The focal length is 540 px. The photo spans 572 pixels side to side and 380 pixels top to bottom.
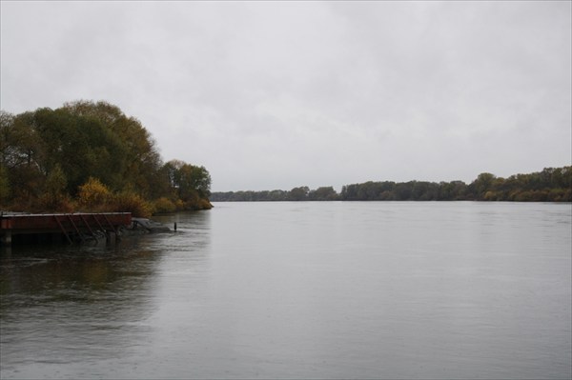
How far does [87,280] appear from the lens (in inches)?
781

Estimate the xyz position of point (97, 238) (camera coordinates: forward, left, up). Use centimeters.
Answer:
(3756, 1313, -339)

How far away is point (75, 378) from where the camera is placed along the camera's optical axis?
30.6ft

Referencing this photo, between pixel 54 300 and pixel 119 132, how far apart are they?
54.9 metres

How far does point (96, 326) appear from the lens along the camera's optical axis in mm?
12789

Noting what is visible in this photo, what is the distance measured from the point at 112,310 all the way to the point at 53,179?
36.8 metres

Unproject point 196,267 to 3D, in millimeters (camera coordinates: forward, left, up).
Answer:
(24594, 4071, -3527)

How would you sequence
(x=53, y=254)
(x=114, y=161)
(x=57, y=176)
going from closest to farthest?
(x=53, y=254), (x=57, y=176), (x=114, y=161)

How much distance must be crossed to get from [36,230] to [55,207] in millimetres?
11697

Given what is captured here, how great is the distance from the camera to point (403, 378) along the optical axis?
9859 mm

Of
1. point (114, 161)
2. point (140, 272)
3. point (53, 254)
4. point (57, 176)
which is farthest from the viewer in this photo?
point (114, 161)

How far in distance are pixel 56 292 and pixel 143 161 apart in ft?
212

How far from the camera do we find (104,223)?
3966 centimetres

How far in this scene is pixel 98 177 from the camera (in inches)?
2221

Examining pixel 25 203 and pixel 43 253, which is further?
pixel 25 203

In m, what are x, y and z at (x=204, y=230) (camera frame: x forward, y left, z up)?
(50.41, 7.63, -3.84)

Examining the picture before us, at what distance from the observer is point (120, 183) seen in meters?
59.7

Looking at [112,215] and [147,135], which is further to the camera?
[147,135]

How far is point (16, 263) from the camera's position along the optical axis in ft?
81.5

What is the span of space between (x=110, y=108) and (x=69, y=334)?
63536mm

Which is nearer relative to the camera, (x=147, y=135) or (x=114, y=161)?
(x=114, y=161)

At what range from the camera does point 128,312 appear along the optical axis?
1446cm

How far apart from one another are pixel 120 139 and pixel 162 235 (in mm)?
24871
